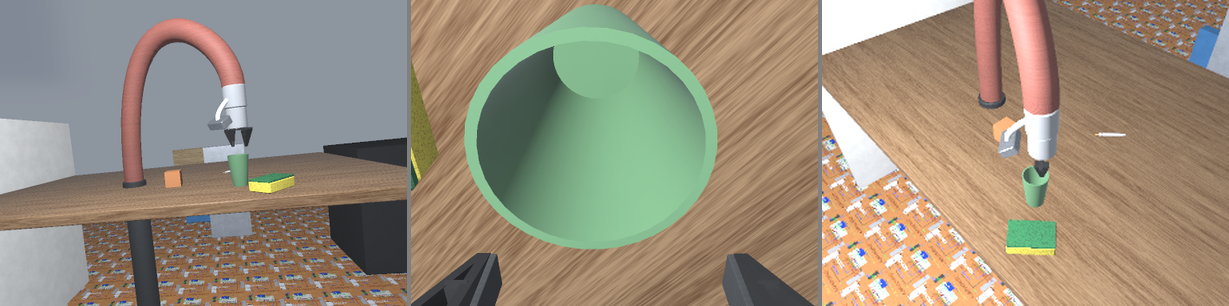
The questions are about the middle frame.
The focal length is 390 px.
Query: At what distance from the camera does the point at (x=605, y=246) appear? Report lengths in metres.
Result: 0.12 metres
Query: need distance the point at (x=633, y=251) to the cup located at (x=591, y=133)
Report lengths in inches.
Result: 4 inches
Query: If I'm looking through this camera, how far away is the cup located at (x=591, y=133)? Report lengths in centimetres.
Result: 16 centimetres
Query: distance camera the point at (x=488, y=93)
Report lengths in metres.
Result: 0.09 metres
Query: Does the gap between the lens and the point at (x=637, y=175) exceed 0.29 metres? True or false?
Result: false
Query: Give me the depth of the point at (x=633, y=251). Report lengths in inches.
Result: 10 inches
